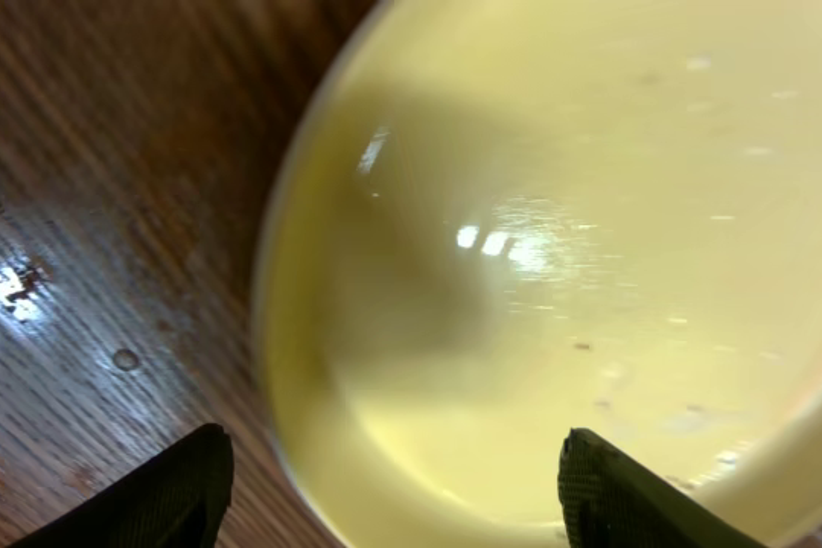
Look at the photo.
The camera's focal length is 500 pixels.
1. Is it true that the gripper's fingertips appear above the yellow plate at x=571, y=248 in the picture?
No.
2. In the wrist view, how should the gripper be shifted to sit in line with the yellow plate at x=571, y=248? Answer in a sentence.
Along its own axes, the gripper should go toward the yellow plate at x=571, y=248 by 4.4 cm right and 2.5 cm up.
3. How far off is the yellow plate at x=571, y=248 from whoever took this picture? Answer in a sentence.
Seen from the camera, the yellow plate at x=571, y=248 lies at a depth of 12.1 cm.
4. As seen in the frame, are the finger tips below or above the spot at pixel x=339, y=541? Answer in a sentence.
In the frame, the finger tips are above the spot at pixel x=339, y=541.
